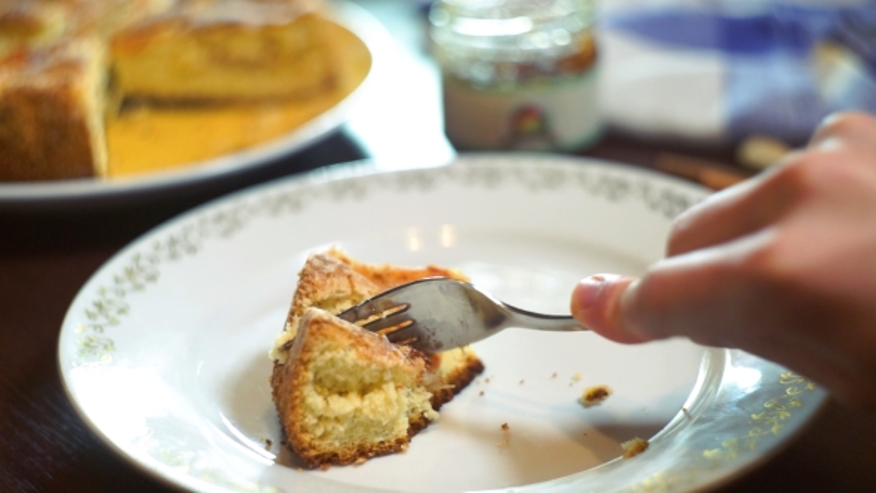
The vector from the silver fork located at (446,314) to the piece of cake on fork located at (357,367) has a length of 47 mm.
Pixel (636,392) and pixel (793,196) sit about 128 mm from each other.
The estimated depth of the silver fork located at (446,314) from the camera is 484 mm.
From the camera's viewpoint, the farther of pixel (812,247) and the piece of cake on fork located at (357,367) is the piece of cake on fork located at (357,367).
Depth comparison of pixel (793,196) and pixel (91,369): the farther is pixel (91,369).
The distance between the lens and pixel (636,392) is 480 mm.
